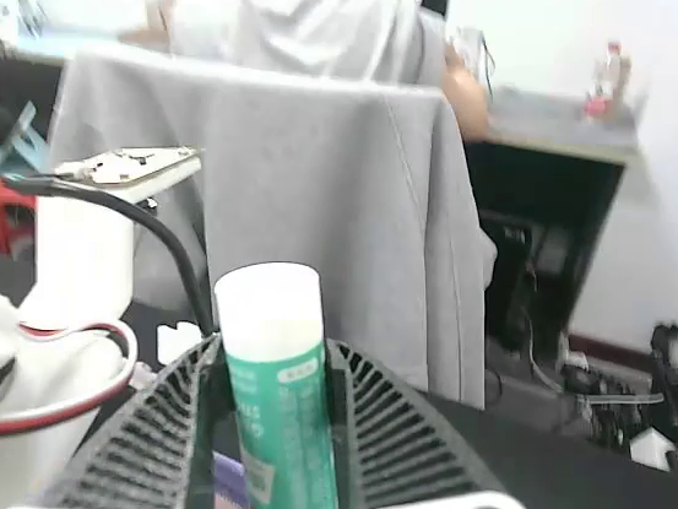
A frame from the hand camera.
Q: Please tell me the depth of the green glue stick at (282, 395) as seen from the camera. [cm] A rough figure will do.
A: 12 centimetres
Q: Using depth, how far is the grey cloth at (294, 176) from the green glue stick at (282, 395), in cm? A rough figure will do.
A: 48 centimetres
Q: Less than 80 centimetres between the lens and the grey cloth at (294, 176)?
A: yep
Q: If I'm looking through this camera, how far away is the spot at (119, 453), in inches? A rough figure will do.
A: 4 inches
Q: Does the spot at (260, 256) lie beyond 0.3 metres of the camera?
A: yep
